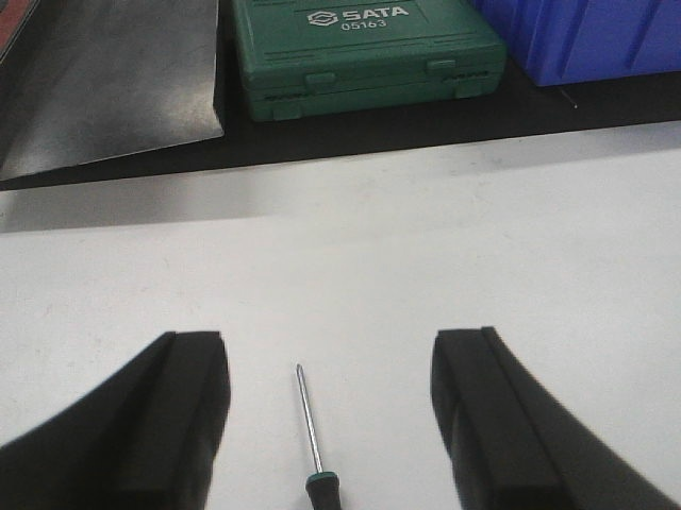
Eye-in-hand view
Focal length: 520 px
Input: Estimate how far from the lens the point at [451, 37] is. Answer in inches. Digits only.
Output: 27
Input: What depth does the camera see the point at [608, 308] at in inches? Digits only.
Output: 21
Input: Along the camera's viewing axis, how much farther is the point at [550, 332] than the point at [158, 477] in inches? Digits only.
Output: 17
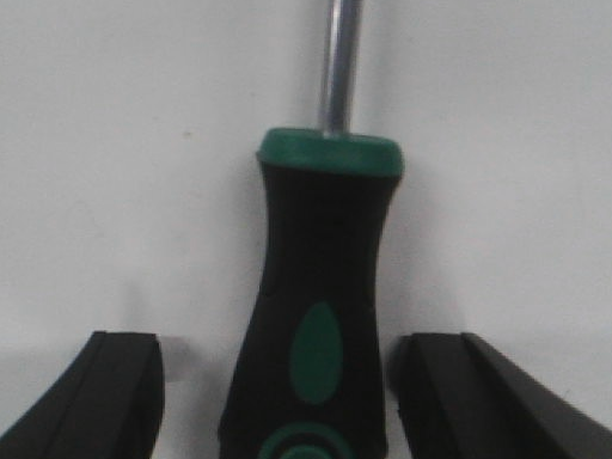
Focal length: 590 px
Input: Estimate how far from the lens the point at [506, 279] is. Answer in inches. Digits only.
Output: 5
Input: What depth does the camera see the point at [120, 410] at in inches? Digits only.
Output: 3
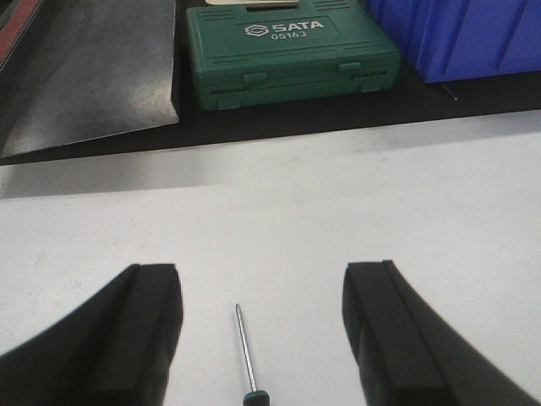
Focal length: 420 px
Input: Estimate how far from the lens the point at [193, 176] is. Answer in inches. Digits only.
Output: 25
Input: What depth does the camera see the point at [356, 153] at in inches? Digits only.
Output: 26
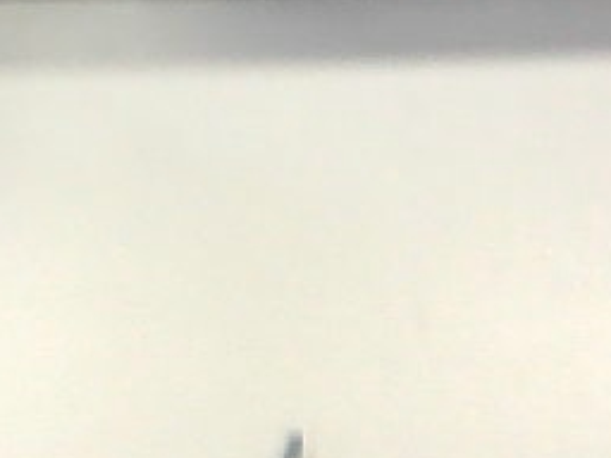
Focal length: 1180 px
Input: Estimate how far from the lens the point at [576, 115] is. Answer in inches. Digits only.
Output: 24
Input: What depth does the camera see the point at [204, 254] at in inches? Digits only.
Output: 22
